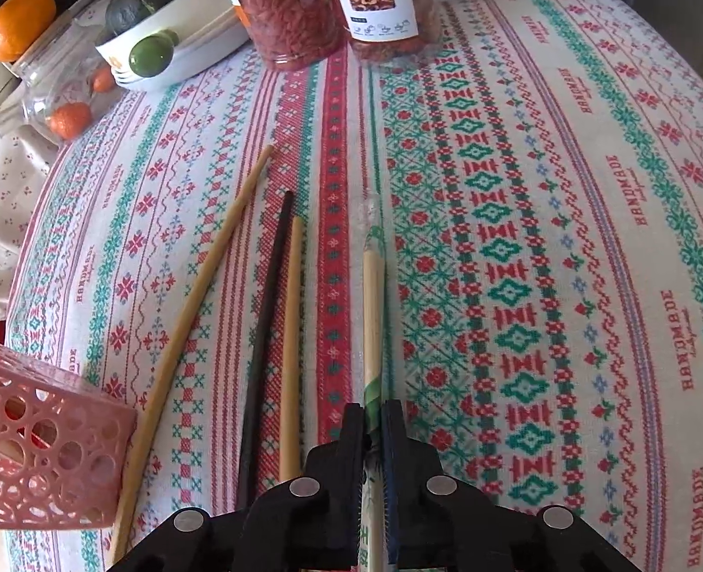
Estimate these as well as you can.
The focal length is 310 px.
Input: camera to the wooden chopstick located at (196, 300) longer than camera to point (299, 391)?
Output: Yes.
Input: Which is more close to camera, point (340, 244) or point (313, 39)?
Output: Point (340, 244).
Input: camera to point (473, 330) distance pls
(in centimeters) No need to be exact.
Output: Roughly 13 centimetres.
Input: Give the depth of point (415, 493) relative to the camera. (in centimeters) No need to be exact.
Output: Roughly 7 centimetres.
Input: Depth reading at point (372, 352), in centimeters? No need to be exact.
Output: Roughly 13 centimetres.
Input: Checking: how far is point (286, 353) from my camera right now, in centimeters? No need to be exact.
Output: Roughly 14 centimetres.
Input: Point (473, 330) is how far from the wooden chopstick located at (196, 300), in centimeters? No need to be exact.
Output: Roughly 12 centimetres.
